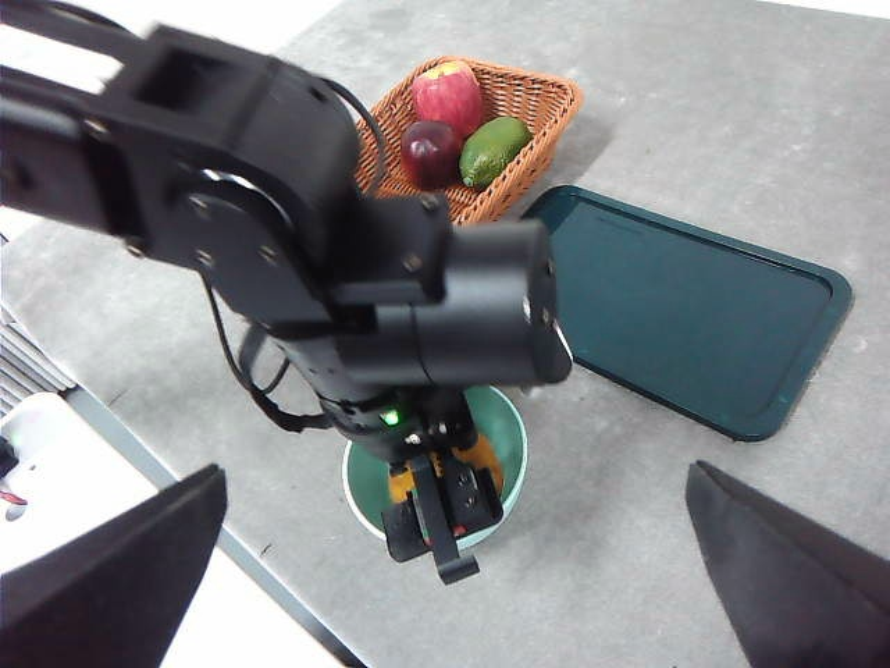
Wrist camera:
How far must the arm move sideways so the gripper is aligned with the flat dark tray seen at column 697, row 320? Report lengths in centimetres. Tell me briefly.
I'd say 18.2 centimeters to the right.

how much further forward from the gripper tips to the bowl seen at column 508, row 446
Report lengths in centimetres. Tell me briefly.
Looks like 24.2 centimeters.

Is the flat dark tray seen at column 697, row 320 beyond where the jaws end up after a 20 centimeters advance along their pointing direction?
yes

teleop check: sideways distance from claw to the bowl seen at column 508, row 446? Report lengths in centimetres. Tell me briefly.
About 3.3 centimeters to the right.

